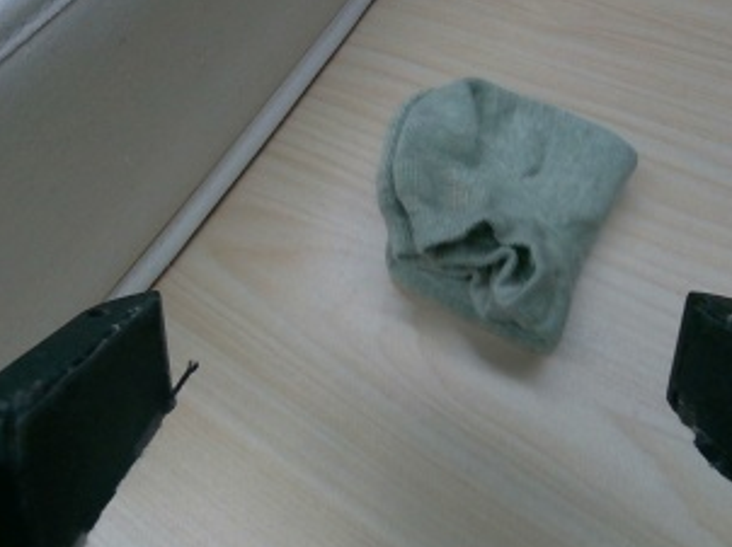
- Measure the width of the crumpled grey-green sock from the image. Use centimeters. Leave out the unit.
= 7.7
